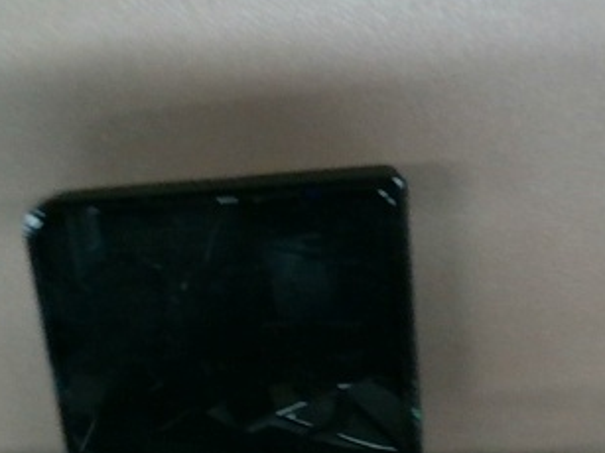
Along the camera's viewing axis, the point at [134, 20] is 14 centimetres out.
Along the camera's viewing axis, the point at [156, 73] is 15 centimetres out.
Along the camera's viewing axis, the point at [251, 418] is 15 centimetres out.
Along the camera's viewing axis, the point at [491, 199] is 15 centimetres out.
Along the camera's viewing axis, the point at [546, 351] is 16 centimetres out.
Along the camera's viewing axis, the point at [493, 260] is 16 centimetres out.
